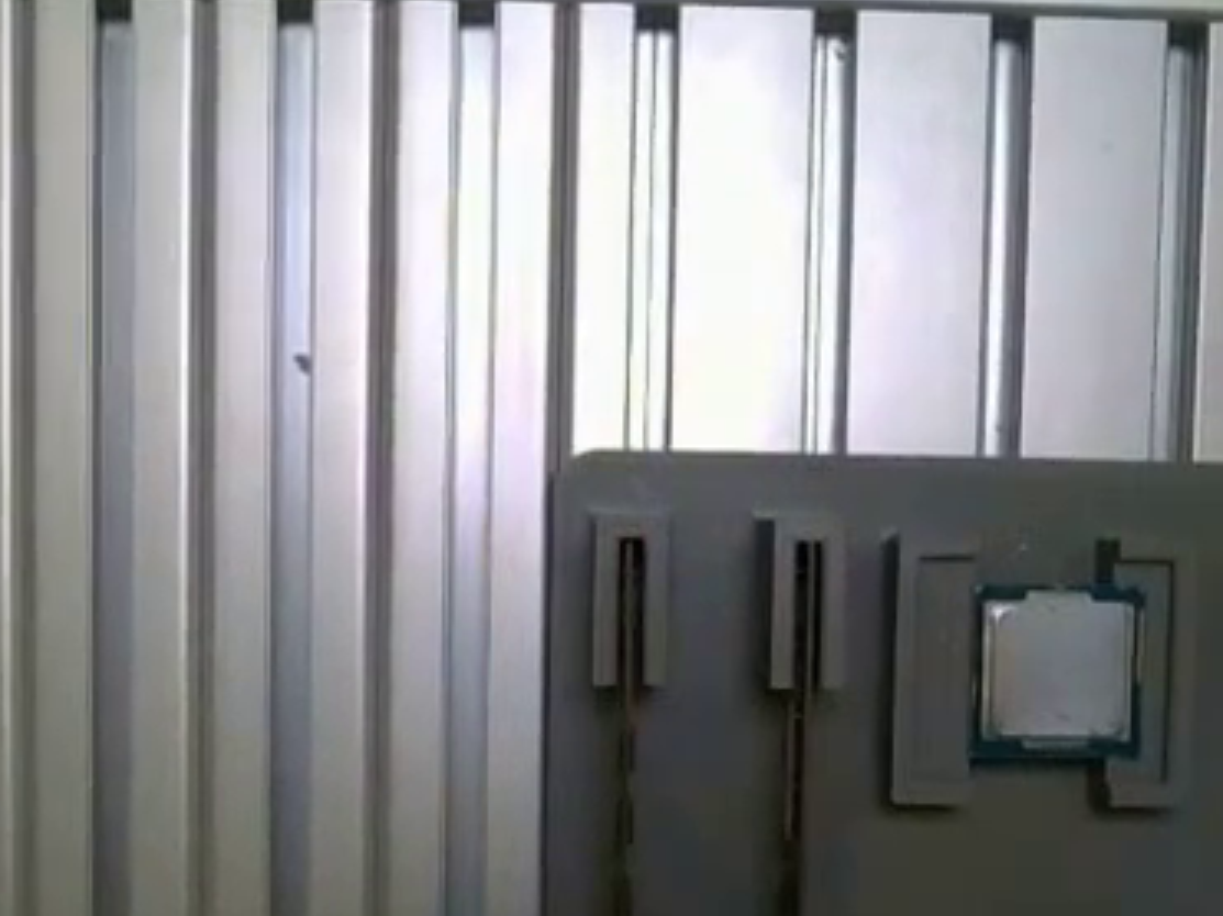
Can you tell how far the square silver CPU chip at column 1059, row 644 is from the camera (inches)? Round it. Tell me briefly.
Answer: Approximately 11 in.
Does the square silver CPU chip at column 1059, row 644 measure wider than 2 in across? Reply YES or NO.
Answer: NO
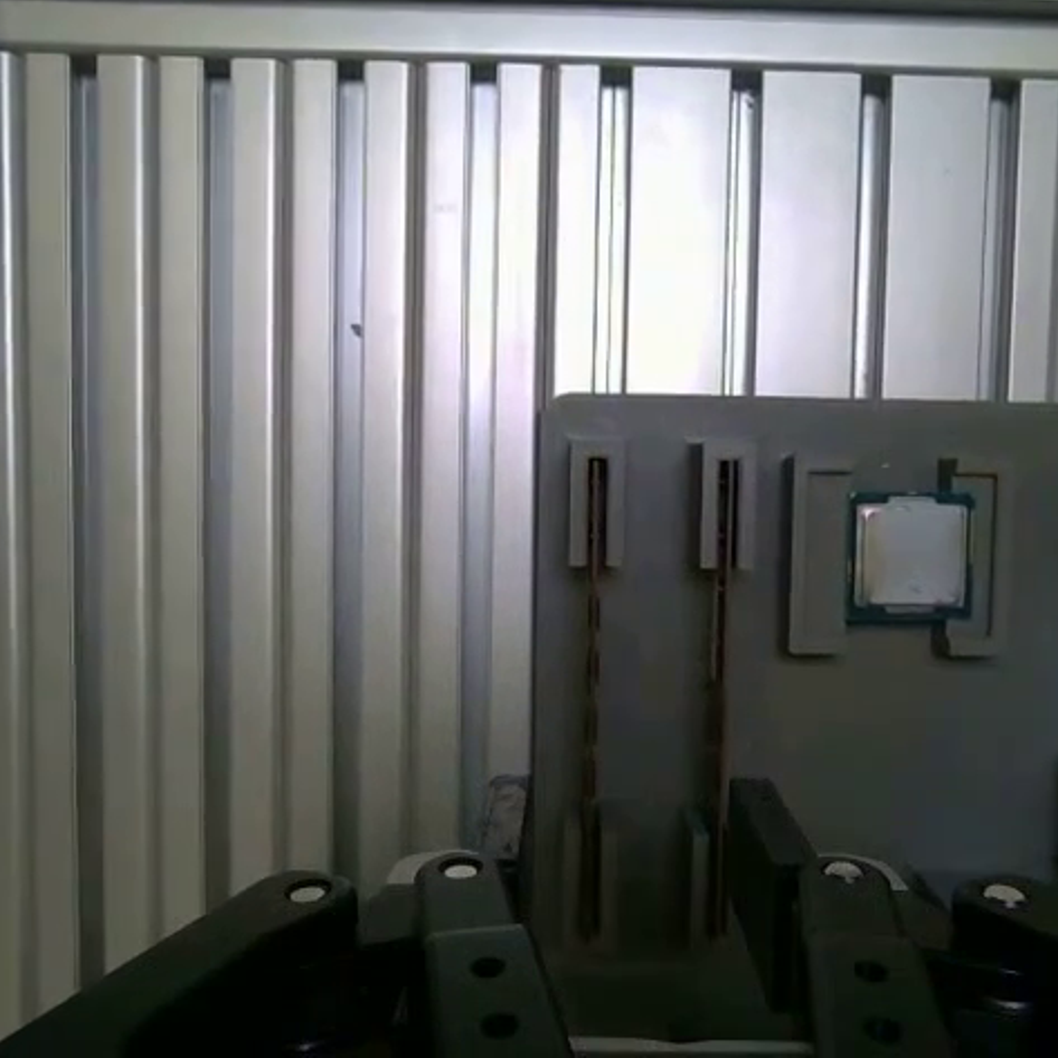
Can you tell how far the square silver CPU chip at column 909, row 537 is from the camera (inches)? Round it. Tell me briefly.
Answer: Approximately 10 in.
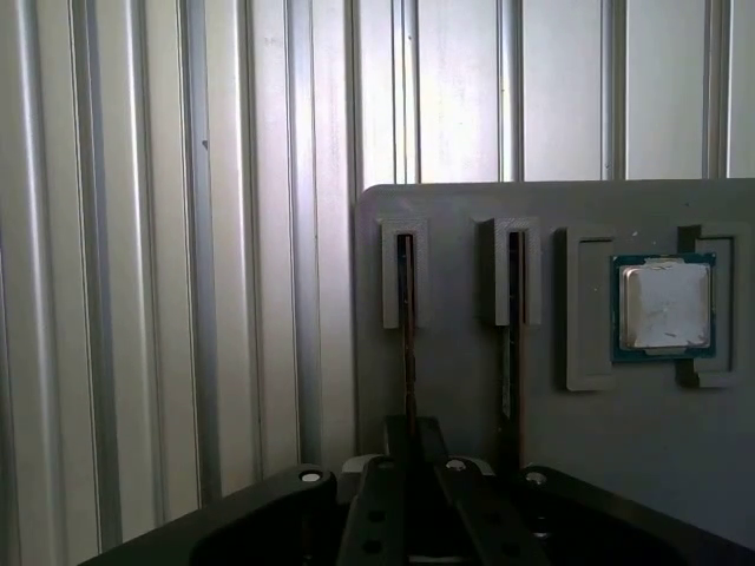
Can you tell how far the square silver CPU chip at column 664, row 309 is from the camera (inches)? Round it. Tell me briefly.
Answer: Approximately 6 in.
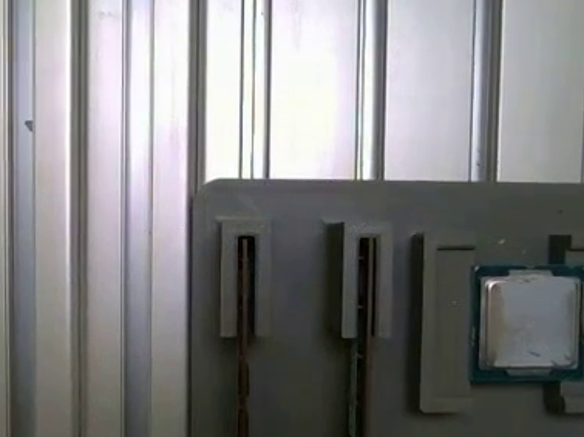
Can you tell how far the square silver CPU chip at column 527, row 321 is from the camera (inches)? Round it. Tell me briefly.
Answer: Approximately 8 in.
